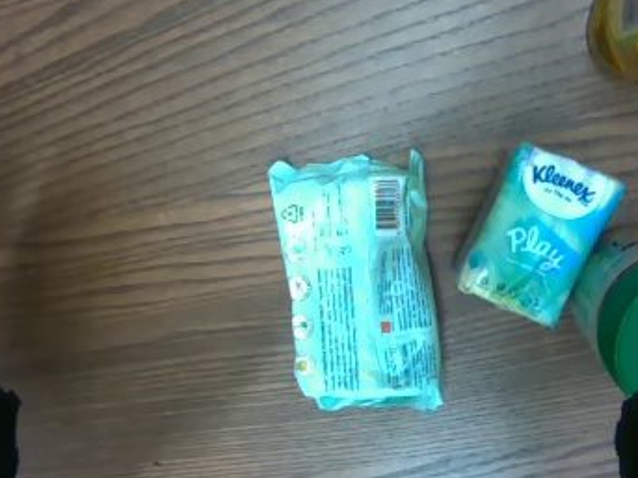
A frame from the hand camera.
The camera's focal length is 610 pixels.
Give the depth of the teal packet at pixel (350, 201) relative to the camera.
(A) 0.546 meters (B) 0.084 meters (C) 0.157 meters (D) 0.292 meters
D

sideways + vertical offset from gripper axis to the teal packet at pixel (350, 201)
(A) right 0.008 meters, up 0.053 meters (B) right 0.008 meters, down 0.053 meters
B

